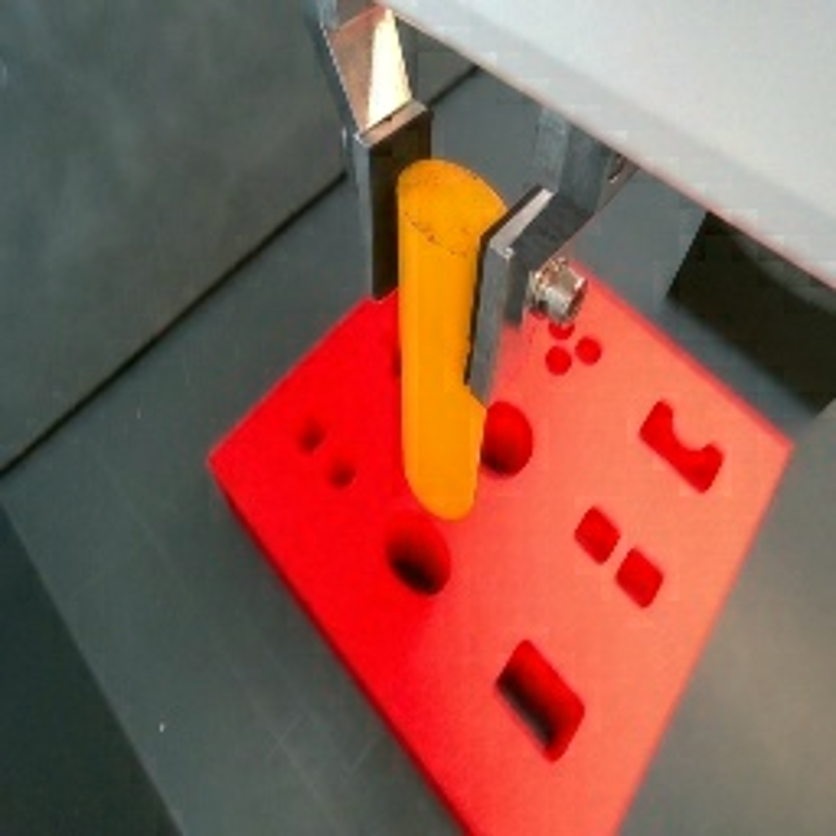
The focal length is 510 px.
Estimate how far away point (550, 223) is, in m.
0.109
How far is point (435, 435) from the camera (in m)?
0.167
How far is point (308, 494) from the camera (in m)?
0.264
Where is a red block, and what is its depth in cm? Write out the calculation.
Pixel: (533, 654)
Edge pixels: (367, 690), (680, 357)
Apparent span = sqrt((680 - 367)**2 + (690 - 357)**2) = 457 px
Physical span ~ 22.8 cm
Distance = focal length * physical span / apparent span = 510 * 22.8 / 457 = 25.4 cm
